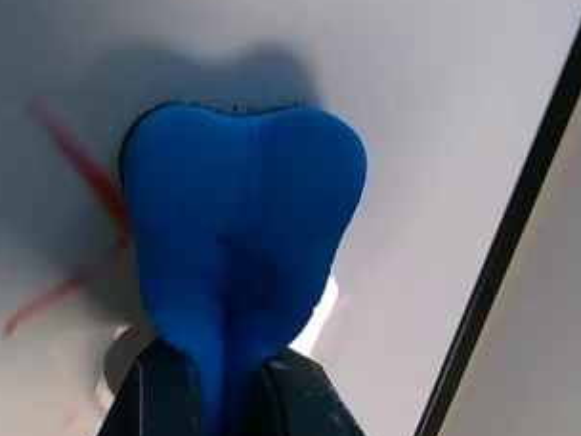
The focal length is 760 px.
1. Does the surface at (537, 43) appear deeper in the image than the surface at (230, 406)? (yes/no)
yes
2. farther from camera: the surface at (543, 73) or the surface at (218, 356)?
the surface at (543, 73)
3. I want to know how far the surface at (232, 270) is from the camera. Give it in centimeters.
around 10.9 cm
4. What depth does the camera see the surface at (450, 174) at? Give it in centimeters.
around 13.6 cm
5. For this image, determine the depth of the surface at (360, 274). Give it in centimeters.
around 13.7 cm
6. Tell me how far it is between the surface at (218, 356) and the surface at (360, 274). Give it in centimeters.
around 3.7 cm
